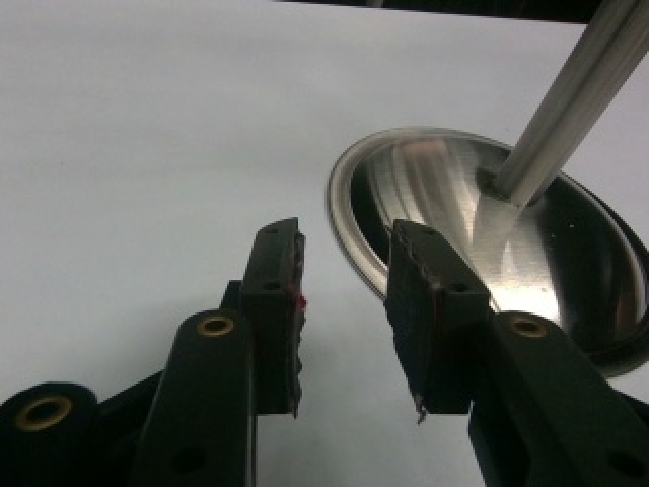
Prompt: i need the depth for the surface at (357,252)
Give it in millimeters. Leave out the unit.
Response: 164

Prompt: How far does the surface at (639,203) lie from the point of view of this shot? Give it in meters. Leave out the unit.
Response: 0.239

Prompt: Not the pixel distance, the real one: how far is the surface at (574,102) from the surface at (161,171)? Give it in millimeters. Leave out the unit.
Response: 154

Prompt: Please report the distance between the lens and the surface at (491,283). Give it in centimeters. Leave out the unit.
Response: 16.7

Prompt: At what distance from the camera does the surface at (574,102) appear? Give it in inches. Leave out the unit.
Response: 5.8

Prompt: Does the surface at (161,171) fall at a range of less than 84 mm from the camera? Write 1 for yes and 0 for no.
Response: 0

